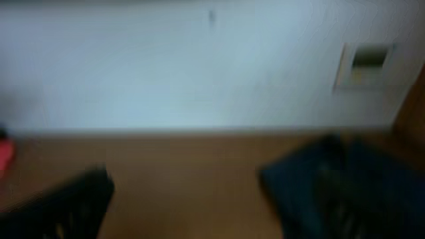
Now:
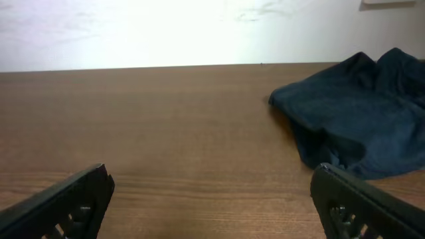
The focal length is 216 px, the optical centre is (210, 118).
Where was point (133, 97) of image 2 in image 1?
[144, 165]
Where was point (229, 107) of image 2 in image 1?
[226, 179]
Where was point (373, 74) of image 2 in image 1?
[342, 157]
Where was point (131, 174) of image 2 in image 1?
out of view
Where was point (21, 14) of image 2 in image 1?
[50, 87]
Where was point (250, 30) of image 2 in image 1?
[244, 104]
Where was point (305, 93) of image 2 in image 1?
[287, 175]
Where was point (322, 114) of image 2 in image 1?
[299, 202]
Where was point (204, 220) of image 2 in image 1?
out of view
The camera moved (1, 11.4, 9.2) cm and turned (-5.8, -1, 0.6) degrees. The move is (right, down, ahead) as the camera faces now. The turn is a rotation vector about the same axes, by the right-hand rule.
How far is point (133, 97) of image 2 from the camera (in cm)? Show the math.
Same point in image 1: (144, 165)
Lens distortion: small
With the camera's turn undone = (144, 165) rotated by (5.8, 1, -0.6) degrees = (150, 143)
Parallax in y = 143 - 97 = 46 px
Pixels from centre = 143 - 118 = 25 px
Depth = (focal length × move down - pixels from centre × move ahead) / parallax = (216 × 11.4 - 25 × 9.2) / 46 = (2462.4 - 230) / 46 = 2232.4 / 46 = 48.5 cm
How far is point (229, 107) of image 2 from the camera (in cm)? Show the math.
Same point in image 1: (226, 179)
Lens distortion: small
With the camera's turn undone = (226, 179) rotated by (5.8, 1, -0.6) degrees = (230, 156)
Parallax in y = 156 - 107 = 49 px
Pixels from centre = 156 - 118 = 38 px
Depth = (focal length × move down - pixels from centre × move ahead) / parallax = (216 × 11.4 - 38 × 9.2) / 49 = (2462.4 - 349.6) / 49 = 2112.8 / 49 = 43.1 cm
